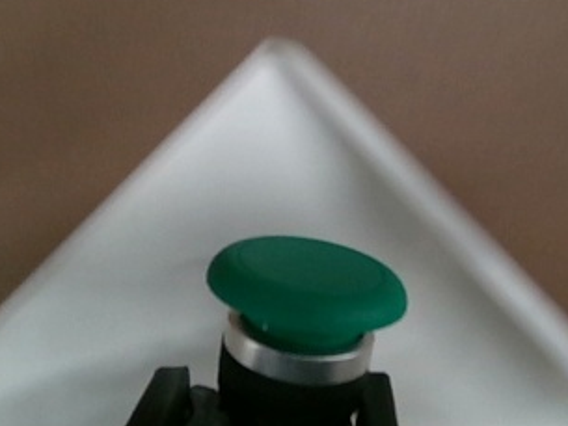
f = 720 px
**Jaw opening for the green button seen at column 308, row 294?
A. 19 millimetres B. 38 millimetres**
B.

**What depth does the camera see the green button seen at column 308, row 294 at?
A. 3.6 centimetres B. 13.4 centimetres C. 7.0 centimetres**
B.

